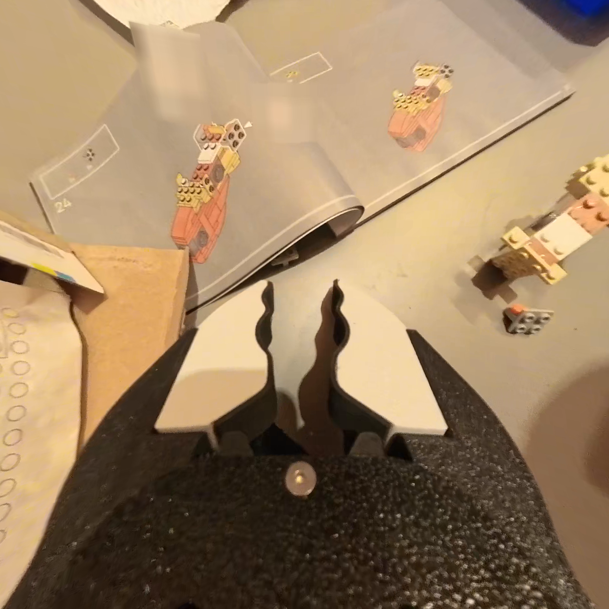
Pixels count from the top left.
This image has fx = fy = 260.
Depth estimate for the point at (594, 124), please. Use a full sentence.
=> From the lens, the point at (594, 124) is about 6.7 in away.
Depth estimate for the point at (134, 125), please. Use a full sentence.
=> From the lens, the point at (134, 125) is about 6.0 in away.
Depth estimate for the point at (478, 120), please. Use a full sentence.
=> From the lens, the point at (478, 120) is about 6.6 in away.
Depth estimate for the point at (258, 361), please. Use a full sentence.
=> From the lens, the point at (258, 361) is about 3.1 in away.
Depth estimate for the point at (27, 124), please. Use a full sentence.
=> From the lens, the point at (27, 124) is about 6.7 in away.
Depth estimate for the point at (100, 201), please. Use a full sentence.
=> From the lens, the point at (100, 201) is about 6.1 in away.
